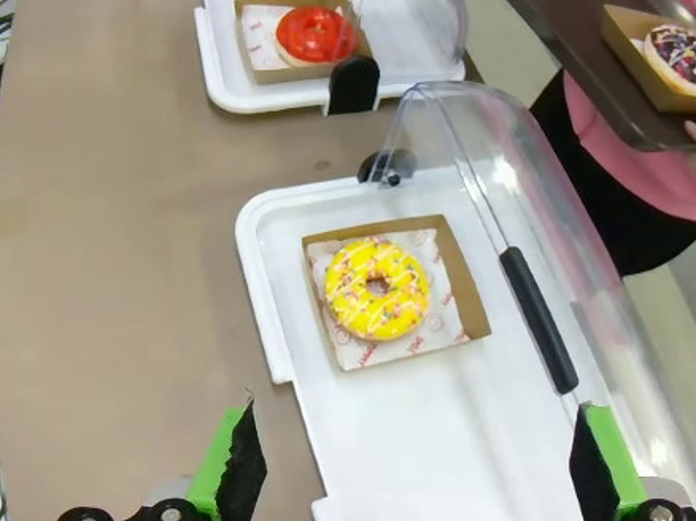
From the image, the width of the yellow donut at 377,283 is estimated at 90 mm.
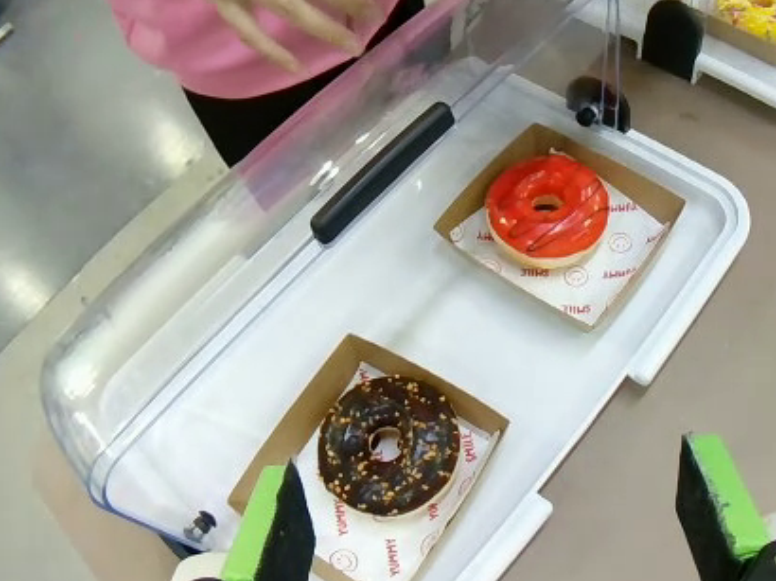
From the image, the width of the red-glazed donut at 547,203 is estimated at 88 mm.
